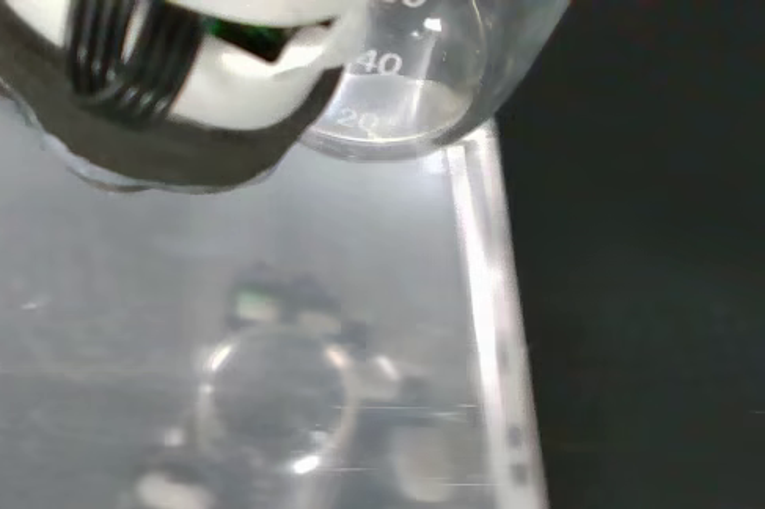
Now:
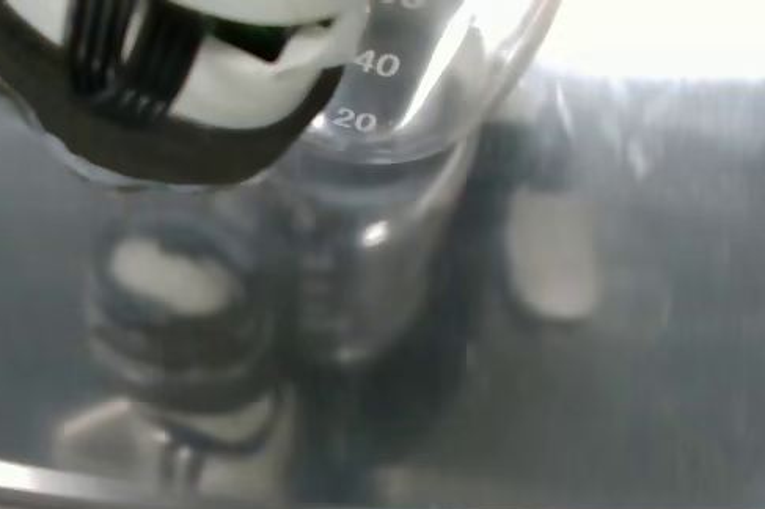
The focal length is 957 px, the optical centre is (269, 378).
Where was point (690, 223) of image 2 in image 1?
[362, 497]
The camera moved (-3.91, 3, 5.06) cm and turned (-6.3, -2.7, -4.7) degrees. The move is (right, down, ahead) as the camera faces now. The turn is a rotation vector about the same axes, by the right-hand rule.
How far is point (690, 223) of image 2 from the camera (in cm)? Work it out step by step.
Same point in image 1: (362, 497)
Lens distortion: small
Without the rotation = (362, 497) rotated by (6.3, 2.7, 4.7) degrees = (401, 401)
Parallax in x = 401 - 690 = -289 px
Pixels from centre = 401 - 269 = 132 px
Depth = (focal length * move right - pixels from centre * move ahead) / parallax = (957 * (-3.91) - 132 * 5.06) / (-289) = (-3741.87 - 667.92) / (-289) = -4409.79 / (-289) = 15.3 cm
